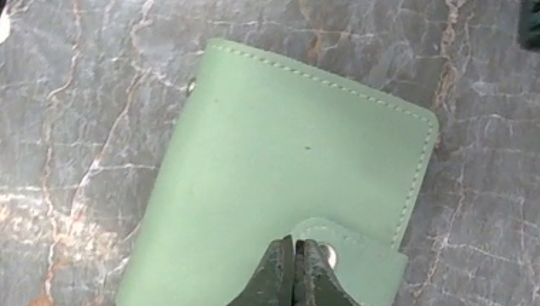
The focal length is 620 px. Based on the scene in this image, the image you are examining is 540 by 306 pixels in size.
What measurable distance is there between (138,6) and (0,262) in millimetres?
89

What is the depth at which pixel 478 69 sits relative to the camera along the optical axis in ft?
0.690

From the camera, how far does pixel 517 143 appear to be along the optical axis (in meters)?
0.212

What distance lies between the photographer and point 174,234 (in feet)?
0.584

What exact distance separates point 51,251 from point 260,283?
4.06 inches

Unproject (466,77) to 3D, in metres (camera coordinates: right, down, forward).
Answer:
(0.068, -0.026, 0.210)

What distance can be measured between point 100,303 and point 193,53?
0.084 metres

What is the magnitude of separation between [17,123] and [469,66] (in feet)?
0.484

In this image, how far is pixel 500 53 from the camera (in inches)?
8.33

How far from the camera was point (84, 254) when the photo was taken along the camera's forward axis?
19.2cm

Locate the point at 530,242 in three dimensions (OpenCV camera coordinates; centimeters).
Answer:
(9.3, 3.2, 21.3)

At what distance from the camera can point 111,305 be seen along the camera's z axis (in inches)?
7.58

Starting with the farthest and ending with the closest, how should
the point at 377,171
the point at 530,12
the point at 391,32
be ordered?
the point at 391,32 > the point at 377,171 > the point at 530,12

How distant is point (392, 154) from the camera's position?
187 millimetres

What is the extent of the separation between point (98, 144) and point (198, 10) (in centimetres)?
5.2

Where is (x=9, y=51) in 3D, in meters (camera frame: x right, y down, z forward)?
(-0.078, -0.030, 0.189)

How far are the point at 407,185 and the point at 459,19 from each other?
0.064 m

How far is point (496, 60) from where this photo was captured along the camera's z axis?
0.693ft

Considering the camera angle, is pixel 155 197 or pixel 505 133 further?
pixel 505 133

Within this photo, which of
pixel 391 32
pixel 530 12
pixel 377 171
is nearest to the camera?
pixel 530 12

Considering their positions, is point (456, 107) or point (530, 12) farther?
point (456, 107)

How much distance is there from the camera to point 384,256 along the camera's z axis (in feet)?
0.607

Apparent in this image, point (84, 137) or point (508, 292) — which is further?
point (508, 292)
